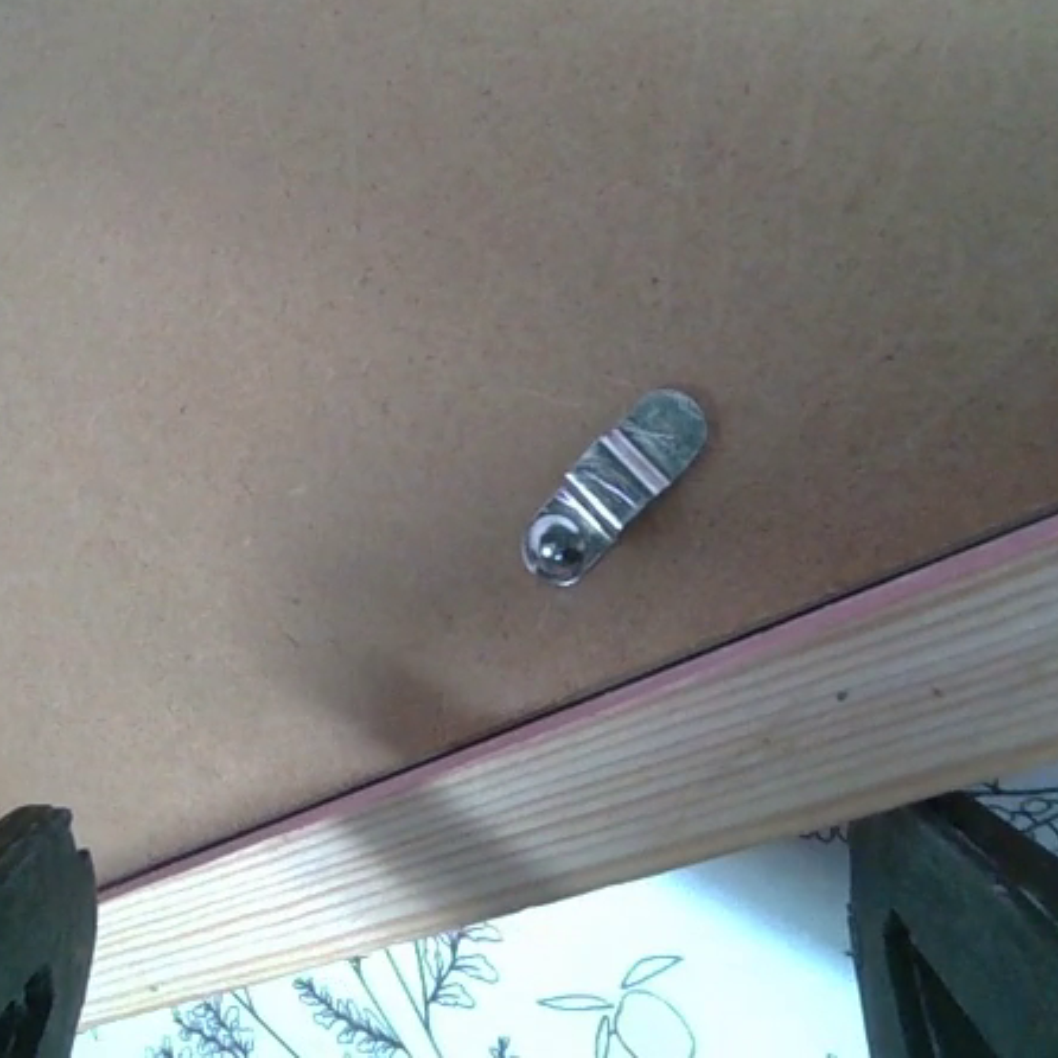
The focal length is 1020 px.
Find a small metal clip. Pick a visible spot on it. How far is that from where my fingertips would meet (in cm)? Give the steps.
Where the fingertips would meet: at (425, 860), depth ≈ 9.5 cm
Small metal clip: at (641, 454), depth ≈ 9.8 cm
Ahead = object depth - fingertip depth = 9.8 - 9.5 = 0.3 cm
Right of the fingertips ≈ 2.1 cm
Down from the fingertips ≈ -3.8 cm
Straight-line distance = sqrt(ahead^2 + right^2 + down^2) = sqrt(0.3^2 + 2.1^2 + (-3.8)^2) = 4.4 cm
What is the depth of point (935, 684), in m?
0.079
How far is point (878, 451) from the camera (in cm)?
8.8
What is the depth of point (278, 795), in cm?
13.0
